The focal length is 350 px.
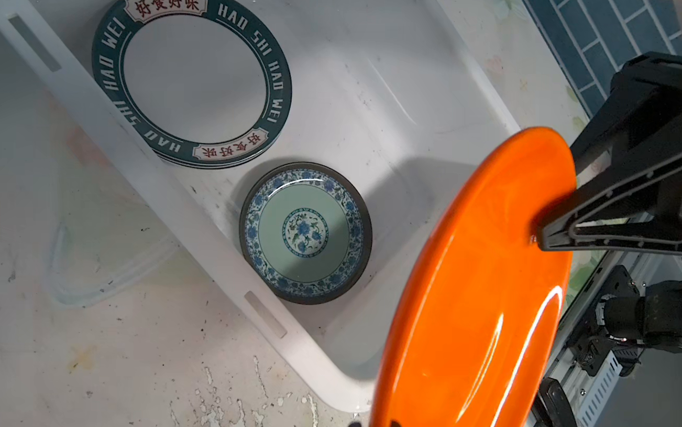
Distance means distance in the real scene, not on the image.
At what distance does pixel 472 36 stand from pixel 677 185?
0.53 m

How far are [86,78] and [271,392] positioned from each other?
11.68 inches

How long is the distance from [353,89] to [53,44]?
305mm

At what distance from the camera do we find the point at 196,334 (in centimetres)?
35.8

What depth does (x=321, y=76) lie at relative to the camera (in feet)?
1.51

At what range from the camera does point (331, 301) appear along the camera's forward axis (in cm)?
40.4

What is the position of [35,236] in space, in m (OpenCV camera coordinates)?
(-0.268, 0.020, 0.336)

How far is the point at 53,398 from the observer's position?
12.37 inches

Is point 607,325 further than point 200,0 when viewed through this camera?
Yes

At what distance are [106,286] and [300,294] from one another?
0.18 meters

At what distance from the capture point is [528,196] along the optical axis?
4.98 inches

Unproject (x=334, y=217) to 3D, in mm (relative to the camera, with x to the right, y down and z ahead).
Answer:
(-6, 7, 423)

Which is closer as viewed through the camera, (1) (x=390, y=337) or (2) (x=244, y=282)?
(1) (x=390, y=337)

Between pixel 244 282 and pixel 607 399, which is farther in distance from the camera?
pixel 607 399

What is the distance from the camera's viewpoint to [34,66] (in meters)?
0.23

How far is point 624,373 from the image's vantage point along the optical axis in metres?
0.54

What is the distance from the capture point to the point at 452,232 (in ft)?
0.26
